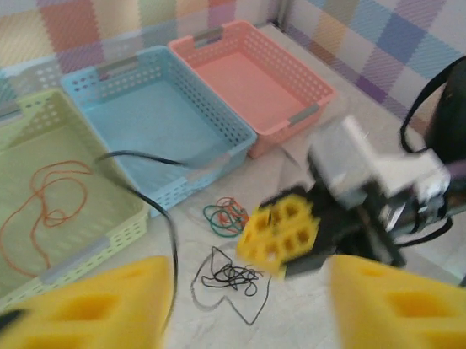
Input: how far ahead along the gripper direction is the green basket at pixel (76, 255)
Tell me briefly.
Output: Roughly 22.3 centimetres.
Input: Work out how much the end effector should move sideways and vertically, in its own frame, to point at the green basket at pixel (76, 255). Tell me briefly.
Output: Move 20.0 centimetres to the left and 21.0 centimetres down.
